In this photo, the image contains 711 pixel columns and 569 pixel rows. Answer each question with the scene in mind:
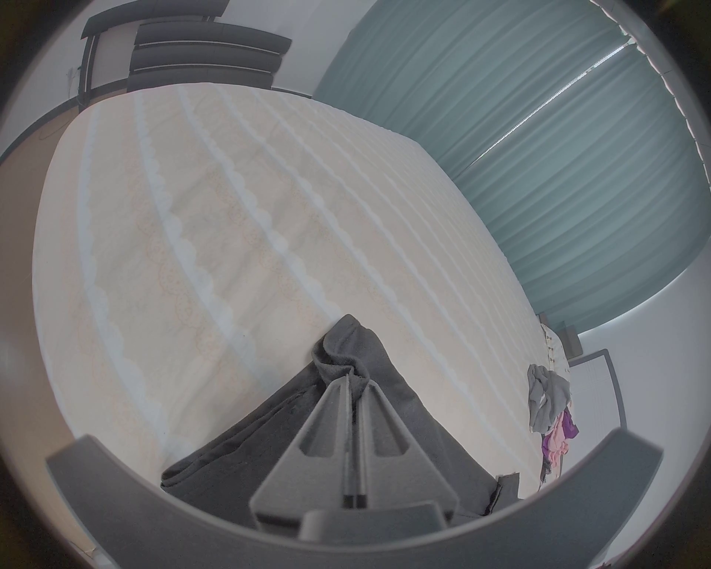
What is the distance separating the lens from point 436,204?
19.88 inches

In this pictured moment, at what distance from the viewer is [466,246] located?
50.0cm

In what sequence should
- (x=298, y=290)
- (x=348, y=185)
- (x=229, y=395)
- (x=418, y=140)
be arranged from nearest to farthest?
(x=229, y=395)
(x=298, y=290)
(x=348, y=185)
(x=418, y=140)

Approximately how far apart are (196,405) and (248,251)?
0.404 ft

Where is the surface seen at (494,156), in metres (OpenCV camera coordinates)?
(0.968, -0.891, 0.995)

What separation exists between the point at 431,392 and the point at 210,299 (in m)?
0.242

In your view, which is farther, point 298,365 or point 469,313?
point 469,313

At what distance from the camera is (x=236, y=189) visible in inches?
6.58

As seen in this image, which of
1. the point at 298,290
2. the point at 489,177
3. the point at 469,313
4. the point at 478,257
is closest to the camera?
the point at 298,290

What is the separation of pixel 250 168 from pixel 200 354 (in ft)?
0.667

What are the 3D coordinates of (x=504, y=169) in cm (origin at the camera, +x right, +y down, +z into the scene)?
(103.7, -79.8, 99.8)

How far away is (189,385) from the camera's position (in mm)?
91

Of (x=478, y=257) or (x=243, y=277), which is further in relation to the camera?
(x=478, y=257)

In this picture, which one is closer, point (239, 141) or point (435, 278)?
point (239, 141)

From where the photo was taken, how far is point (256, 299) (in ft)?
0.461

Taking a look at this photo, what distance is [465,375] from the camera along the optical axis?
0.249 metres

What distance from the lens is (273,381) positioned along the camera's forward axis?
0.403ft

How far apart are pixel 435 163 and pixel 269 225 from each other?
3.735ft

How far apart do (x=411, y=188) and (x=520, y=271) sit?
142.4 centimetres

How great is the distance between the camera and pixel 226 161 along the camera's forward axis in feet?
0.561

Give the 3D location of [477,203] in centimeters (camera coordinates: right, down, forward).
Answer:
(90.9, -60.2, 121.3)

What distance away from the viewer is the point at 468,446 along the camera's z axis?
0.193 metres
